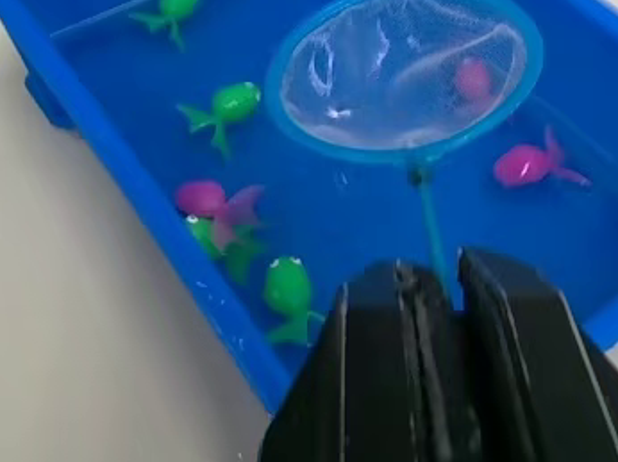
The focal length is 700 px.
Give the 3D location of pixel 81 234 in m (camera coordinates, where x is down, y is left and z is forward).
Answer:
(0.002, 0.094, 0.301)

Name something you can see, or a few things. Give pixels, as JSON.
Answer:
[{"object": "net", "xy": [404, 68]}]

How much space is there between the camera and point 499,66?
0.619 ft

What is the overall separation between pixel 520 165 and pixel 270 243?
4.23 inches

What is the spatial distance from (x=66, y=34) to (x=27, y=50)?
0.288 feet

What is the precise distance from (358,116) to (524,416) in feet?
0.478

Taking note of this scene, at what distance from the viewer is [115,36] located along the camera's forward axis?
1.161 feet

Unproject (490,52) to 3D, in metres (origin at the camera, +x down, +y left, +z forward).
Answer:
(-0.050, -0.050, 0.193)

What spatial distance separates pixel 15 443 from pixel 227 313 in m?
0.111

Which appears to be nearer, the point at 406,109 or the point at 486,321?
the point at 486,321

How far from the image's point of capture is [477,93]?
188 millimetres

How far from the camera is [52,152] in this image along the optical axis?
32.7cm

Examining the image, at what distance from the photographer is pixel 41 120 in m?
0.339

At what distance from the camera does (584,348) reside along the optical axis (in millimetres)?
66

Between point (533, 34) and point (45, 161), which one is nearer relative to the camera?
point (533, 34)

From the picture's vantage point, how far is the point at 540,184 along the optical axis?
0.284 meters

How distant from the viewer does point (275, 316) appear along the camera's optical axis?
0.263 meters
